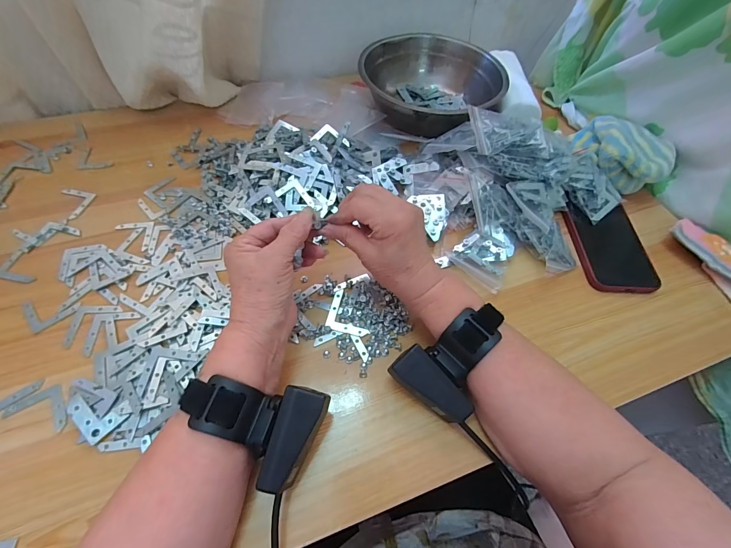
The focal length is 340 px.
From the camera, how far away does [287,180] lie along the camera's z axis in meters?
0.401

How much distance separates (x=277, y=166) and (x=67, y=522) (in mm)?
366

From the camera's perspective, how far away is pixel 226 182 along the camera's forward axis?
429 millimetres

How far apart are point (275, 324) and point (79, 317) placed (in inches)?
8.87

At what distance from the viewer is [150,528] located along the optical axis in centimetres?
18.9

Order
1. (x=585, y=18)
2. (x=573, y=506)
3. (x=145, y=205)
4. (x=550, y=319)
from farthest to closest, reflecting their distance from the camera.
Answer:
(x=585, y=18) → (x=145, y=205) → (x=550, y=319) → (x=573, y=506)

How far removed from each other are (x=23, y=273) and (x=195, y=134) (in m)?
0.269

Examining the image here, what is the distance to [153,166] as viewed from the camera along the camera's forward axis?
45.4 centimetres

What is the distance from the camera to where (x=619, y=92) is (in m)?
0.474

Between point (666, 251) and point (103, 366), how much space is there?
618mm

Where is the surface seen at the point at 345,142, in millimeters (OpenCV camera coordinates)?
(-28, -185, 472)

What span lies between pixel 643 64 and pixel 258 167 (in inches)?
19.88

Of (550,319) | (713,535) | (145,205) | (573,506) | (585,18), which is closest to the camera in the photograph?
(713,535)

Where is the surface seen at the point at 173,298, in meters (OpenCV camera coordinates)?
(-0.193, 0.025, 0.339)

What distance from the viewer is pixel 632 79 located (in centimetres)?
44.9

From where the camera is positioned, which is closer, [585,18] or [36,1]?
[36,1]

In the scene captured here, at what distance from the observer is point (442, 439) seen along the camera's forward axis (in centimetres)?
28.7

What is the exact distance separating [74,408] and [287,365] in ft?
0.582

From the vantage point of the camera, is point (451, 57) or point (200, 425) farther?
point (451, 57)

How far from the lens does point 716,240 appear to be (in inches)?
15.43

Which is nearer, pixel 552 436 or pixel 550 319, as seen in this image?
pixel 552 436

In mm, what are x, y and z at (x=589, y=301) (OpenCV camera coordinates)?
(246, 31, 369)

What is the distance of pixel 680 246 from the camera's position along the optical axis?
402mm
